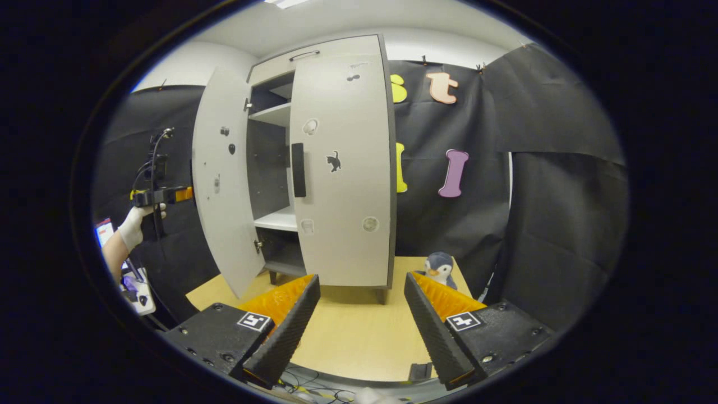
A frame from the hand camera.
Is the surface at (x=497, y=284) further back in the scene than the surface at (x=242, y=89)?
Yes
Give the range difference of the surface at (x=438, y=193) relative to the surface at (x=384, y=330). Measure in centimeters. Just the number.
45.9
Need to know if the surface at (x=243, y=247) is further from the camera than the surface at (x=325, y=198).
Yes
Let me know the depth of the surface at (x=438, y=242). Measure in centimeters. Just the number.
95.6
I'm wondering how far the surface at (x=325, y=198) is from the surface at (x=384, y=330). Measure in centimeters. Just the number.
48.0
